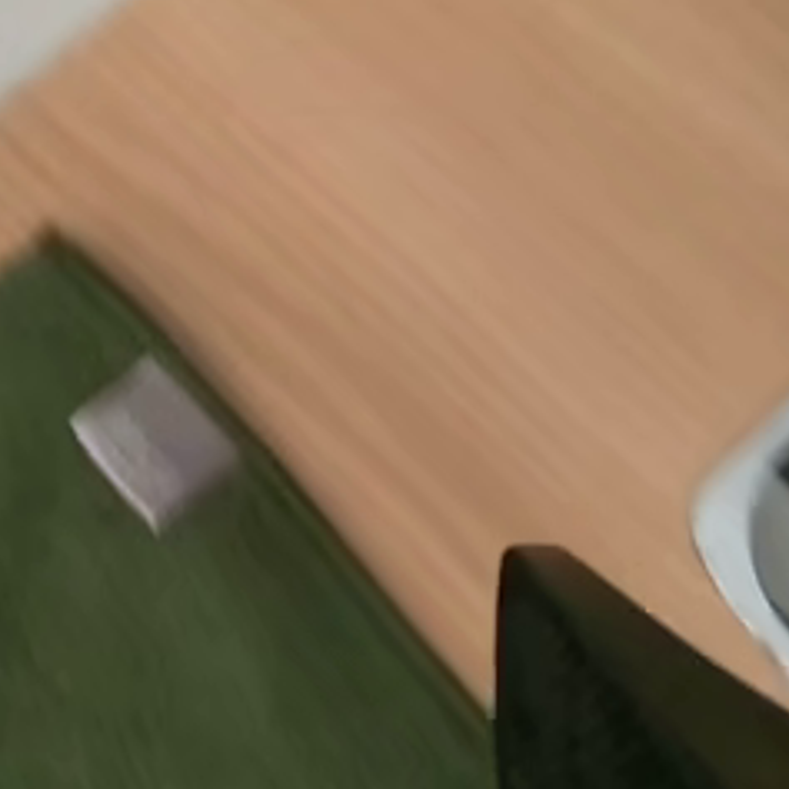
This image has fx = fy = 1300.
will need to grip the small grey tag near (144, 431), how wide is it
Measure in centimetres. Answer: Approx. 3.6 centimetres
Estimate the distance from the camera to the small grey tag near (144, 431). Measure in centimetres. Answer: Approx. 31.3 centimetres
